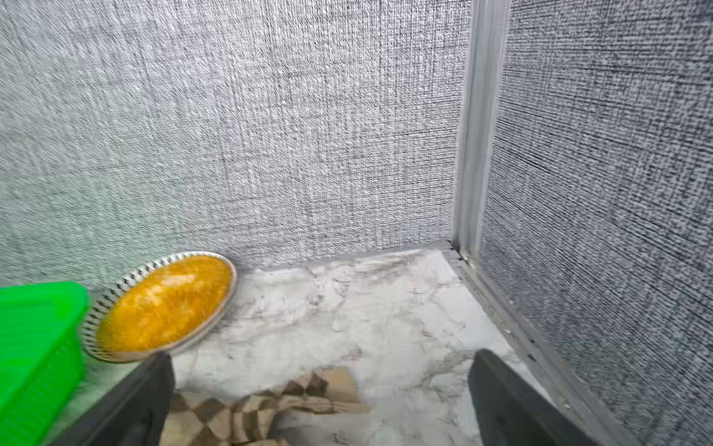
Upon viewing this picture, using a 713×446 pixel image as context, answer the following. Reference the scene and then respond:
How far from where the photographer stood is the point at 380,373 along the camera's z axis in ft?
1.257

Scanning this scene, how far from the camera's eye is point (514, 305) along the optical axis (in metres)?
0.475

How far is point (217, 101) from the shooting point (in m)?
0.418

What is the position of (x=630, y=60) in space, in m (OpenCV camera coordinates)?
(0.259, -0.146, 0.318)

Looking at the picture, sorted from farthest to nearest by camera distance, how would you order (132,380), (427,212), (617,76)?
(427,212)
(617,76)
(132,380)

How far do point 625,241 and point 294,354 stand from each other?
0.387 metres

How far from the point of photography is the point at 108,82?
37.7 centimetres

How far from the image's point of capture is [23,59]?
0.343 m

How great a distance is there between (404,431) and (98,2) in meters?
0.578

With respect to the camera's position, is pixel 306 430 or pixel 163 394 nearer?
pixel 163 394

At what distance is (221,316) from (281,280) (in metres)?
0.126

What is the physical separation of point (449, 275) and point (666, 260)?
247 mm

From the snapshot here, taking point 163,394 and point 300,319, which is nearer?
point 163,394

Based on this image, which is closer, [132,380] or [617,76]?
[132,380]

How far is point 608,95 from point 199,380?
540 millimetres

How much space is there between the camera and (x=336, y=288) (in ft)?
1.665

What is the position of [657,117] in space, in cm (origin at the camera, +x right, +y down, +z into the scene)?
(27.5, -9.3, 31.5)

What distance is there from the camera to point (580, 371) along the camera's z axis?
1.392 feet

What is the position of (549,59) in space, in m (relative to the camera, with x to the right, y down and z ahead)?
(0.232, -0.186, 0.393)

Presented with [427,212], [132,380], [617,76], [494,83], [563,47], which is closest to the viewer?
[132,380]

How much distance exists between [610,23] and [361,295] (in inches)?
16.32

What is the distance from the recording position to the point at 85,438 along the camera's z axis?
6.2cm

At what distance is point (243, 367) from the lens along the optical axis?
0.385m
